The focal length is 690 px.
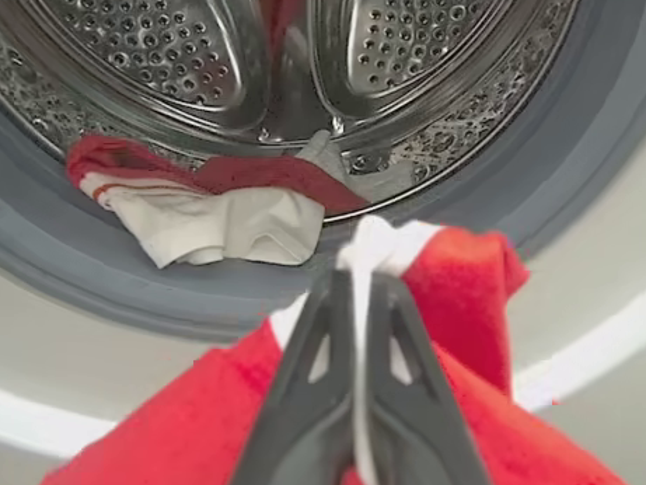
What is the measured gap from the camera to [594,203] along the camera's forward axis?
0.285m

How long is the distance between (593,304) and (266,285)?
155 mm

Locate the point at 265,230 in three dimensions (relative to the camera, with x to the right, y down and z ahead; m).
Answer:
(-0.028, -0.006, 0.343)

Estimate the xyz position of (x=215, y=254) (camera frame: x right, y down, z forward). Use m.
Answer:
(-0.050, 0.006, 0.325)

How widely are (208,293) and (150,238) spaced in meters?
0.037

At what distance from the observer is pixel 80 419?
34.1 cm

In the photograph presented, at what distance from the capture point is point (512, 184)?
0.959 feet

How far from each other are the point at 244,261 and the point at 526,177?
13.9 cm

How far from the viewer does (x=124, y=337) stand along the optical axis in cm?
31.7

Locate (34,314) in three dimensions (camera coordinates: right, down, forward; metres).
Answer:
(-0.123, 0.031, 0.304)

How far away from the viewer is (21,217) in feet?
0.896

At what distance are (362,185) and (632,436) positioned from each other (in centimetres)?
19.8

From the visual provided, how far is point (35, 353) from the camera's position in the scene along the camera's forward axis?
318mm

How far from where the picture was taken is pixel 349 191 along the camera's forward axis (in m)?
0.361

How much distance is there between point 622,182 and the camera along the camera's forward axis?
11.01 inches

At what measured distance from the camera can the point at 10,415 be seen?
326 mm
